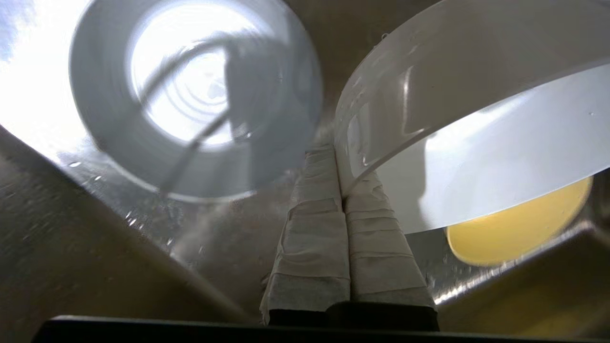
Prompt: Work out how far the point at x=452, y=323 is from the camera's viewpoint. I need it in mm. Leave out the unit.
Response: 349

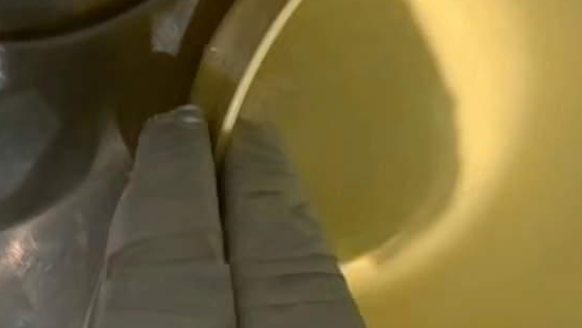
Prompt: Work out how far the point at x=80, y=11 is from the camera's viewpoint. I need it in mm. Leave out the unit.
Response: 150

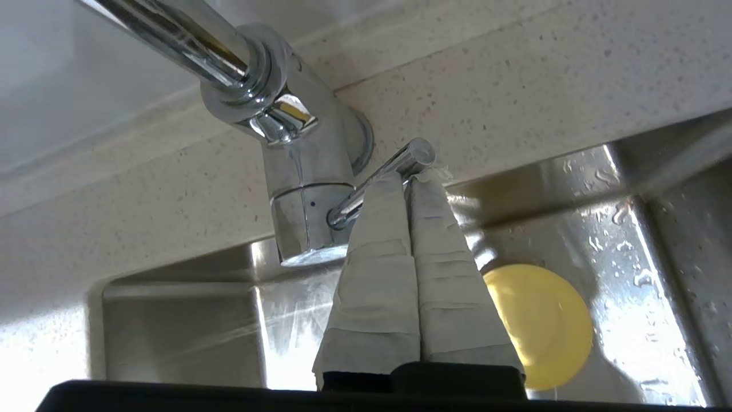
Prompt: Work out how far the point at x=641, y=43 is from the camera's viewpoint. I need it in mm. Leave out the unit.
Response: 212

